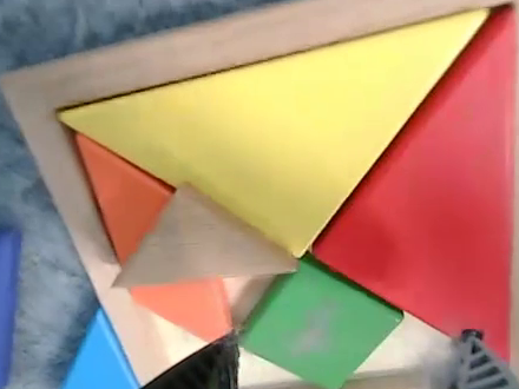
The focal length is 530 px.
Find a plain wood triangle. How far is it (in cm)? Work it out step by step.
Position in the image: (197, 242)
Endpoints: (199, 192), (206, 277)
Size in pixels = sqrt((206 - 199)^2 + (277 - 192)^2) = 85 px
Actual size ≈ 2.1 cm
Depth = focal length * actual size / size in pixels = 530 * 2.1 / 85 = 13.1 cm
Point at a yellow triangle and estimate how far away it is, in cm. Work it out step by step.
Position in the image: (275, 137)
Endpoints: (272, 60), (315, 235)
Size in pixels = sqrt((315 - 272)^2 + (235 - 60)^2) = 180 px
Actual size ≈ 4.3 cm
Depth = focal length * actual size / size in pixels = 530 * 4.3 / 180 = 12.7 cm
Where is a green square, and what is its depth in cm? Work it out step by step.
Position in the image: (315, 324)
Endpoints: (265, 294), (366, 356)
Size in pixels = sqrt((366 - 265)^2 + (356 - 294)^2) = 119 px
Actual size ≈ 3.5 cm
Depth = focal length * actual size / size in pixels = 530 * 3.5 / 119 = 15.6 cm
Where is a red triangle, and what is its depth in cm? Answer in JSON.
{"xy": [422, 233], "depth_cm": 13.2}
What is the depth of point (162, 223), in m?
0.126
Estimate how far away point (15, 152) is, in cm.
14.1
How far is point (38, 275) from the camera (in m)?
0.161
